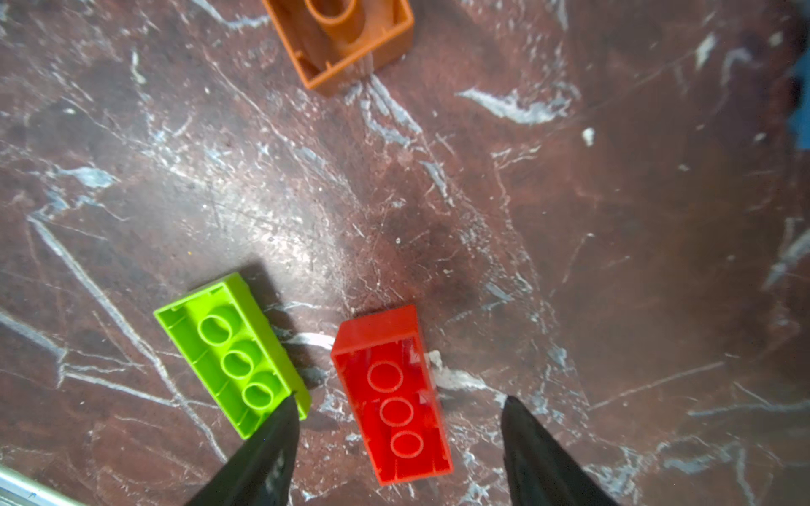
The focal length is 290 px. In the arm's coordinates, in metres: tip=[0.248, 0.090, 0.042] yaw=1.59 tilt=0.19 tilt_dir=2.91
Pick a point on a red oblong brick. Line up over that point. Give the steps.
Red oblong brick: pixel (390, 384)
Spot straight below the gripper: (398, 383)
Gap right in the picture ≈ -0.003 m
Gap up in the picture ≈ -0.001 m
Picture right, in the arm's axes = (cos(yaw), sin(yaw)) = (cos(1.59), sin(1.59)) = (-0.019, 1.000)
Picture up, in the arm's axes = (-sin(yaw), cos(yaw)) = (-1.000, -0.019)
Move = gap right × picture right + gap up × picture up = -0.003 × (-0.019, 1.000) + (-0.001) × (-1.000, -0.019) = (0.001, -0.003) m
New position = tip + move = (0.248, 0.090) + (0.001, -0.003) = (0.249, 0.087) m
Length of the move = √(0.001² + (-0.003)²) = 0.003 m
Lined up already (within 0.02 m)? 0.003 < 0.02, so yes
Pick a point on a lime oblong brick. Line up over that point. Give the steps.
Lime oblong brick: pixel (232, 350)
Spot straight below the gripper: (398, 383)
Gap right in the picture ≈ -0.066 m
Gap up in the picture ≈ 0.006 m
Picture right, in the arm's axes = (cos(yaw), sin(yaw)) = (cos(1.59), sin(1.59)) = (-0.019, 1.000)
Picture up, in the arm's axes = (-sin(yaw), cos(yaw)) = (-1.000, -0.019)
Move = gap right × picture right + gap up × picture up = -0.066 × (-0.019, 1.000) + 0.006 × (-1.000, -0.019) = (-0.005, -0.066) m
New position = tip + move = (0.248, 0.090) + (-0.005, -0.066) = (0.243, 0.024) m
Length of the move = √((-0.005)² + (-0.066)²) = 0.066 m
Lined up already (within 0.02 m)? 0.066 ≥ 0.02, so no
